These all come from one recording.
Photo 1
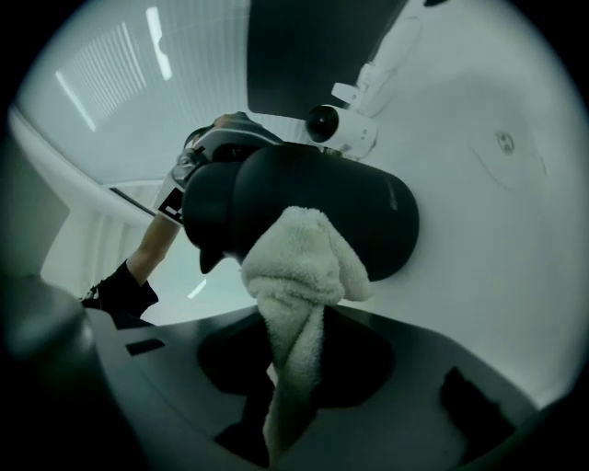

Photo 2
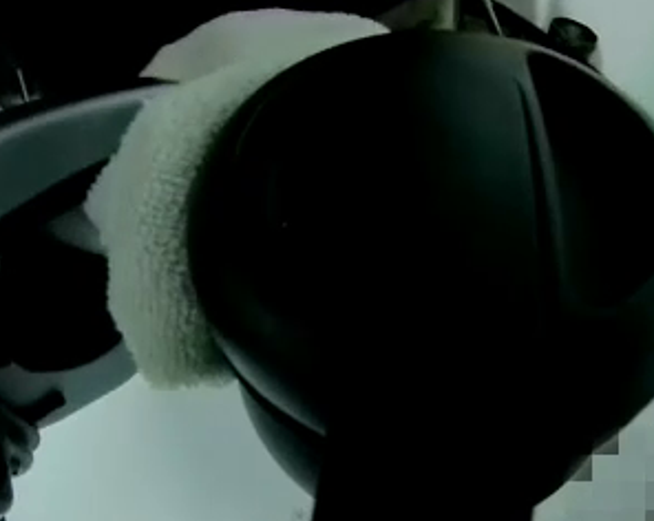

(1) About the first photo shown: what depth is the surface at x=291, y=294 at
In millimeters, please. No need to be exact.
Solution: 80mm
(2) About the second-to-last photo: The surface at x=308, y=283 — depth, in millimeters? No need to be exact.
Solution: 80mm
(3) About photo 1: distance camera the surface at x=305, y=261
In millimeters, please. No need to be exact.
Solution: 81mm
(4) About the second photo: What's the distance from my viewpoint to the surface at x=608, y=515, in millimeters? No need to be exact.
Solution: 158mm
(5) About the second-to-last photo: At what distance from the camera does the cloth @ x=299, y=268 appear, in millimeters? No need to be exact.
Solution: 80mm
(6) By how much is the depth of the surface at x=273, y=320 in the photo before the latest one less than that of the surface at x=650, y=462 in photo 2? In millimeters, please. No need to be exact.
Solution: 95mm
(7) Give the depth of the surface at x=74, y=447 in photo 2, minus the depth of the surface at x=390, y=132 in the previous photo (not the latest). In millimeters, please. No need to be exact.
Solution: 118mm
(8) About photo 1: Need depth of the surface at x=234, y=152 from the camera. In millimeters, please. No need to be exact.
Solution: 145mm
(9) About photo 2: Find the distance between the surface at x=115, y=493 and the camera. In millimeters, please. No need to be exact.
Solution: 241mm
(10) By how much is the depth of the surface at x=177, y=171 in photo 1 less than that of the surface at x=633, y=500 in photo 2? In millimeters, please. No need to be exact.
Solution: 28mm
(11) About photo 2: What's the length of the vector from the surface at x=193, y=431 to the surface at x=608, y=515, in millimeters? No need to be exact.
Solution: 366mm
